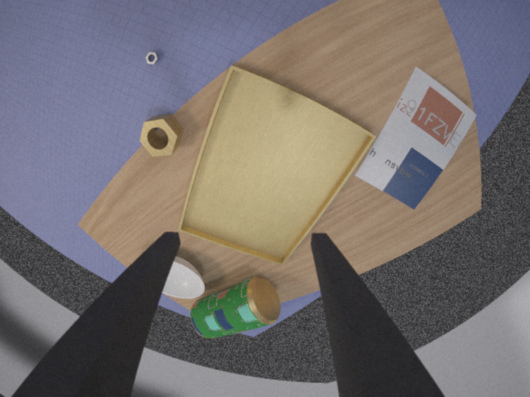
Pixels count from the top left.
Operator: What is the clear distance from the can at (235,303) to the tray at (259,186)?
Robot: roughly 3.6 centimeters
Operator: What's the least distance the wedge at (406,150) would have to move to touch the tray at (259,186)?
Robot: roughly 0.8 centimeters
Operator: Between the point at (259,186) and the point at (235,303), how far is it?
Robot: roughly 14.9 centimeters
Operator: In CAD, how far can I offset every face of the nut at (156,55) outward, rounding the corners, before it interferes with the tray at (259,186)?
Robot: roughly 6.1 centimeters
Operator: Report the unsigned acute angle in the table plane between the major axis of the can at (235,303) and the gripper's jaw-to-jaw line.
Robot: roughly 39°
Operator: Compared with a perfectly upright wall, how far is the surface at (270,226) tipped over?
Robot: roughly 90°
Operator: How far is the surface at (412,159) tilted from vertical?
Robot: roughly 76°
